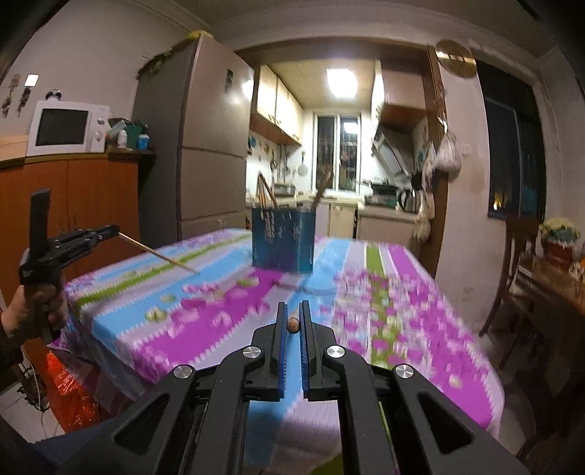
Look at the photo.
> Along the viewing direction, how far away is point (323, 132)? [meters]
3.322 m
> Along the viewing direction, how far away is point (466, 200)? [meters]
1.101 m
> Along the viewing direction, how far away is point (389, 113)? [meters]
1.551 m
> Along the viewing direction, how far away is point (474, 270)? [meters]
1.174 m
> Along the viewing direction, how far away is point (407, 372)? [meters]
0.062 m
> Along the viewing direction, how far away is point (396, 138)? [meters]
1.882 m
